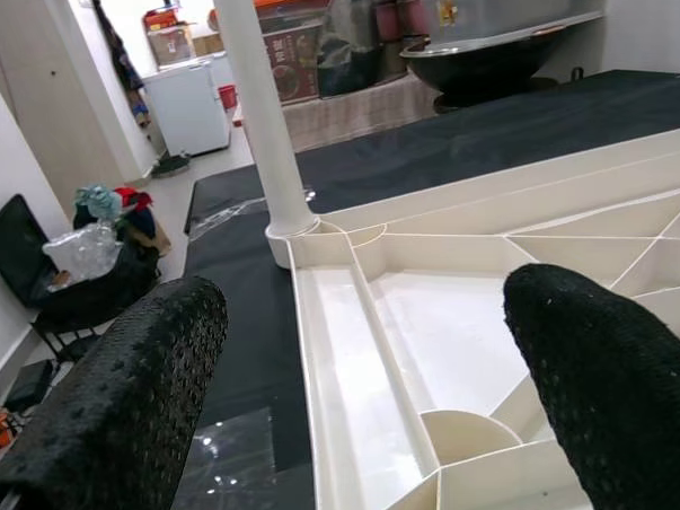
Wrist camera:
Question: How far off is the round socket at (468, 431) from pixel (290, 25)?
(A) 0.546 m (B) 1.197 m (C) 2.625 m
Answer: (B)

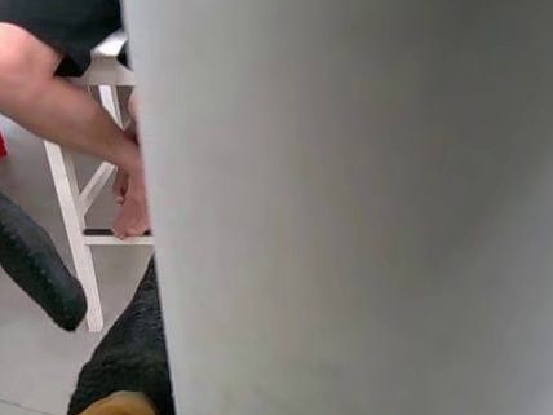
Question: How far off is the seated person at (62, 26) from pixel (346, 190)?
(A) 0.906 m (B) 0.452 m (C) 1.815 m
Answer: (A)

